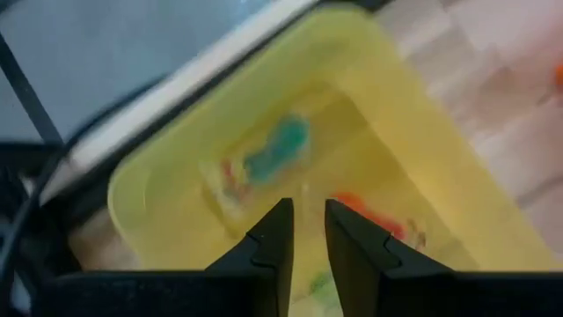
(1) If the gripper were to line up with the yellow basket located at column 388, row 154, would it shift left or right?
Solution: Right, I think.
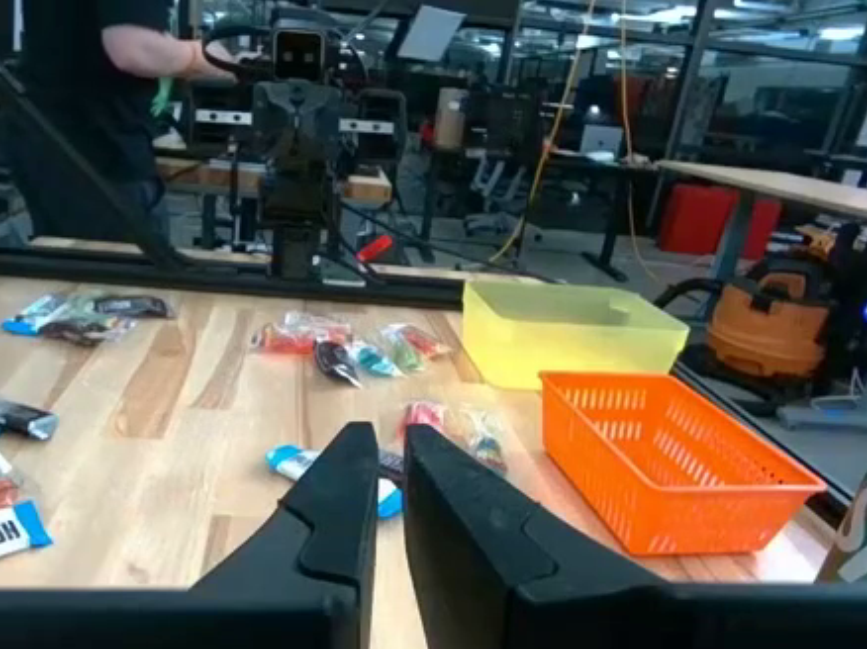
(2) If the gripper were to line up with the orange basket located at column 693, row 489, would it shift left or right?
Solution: Right, I think.
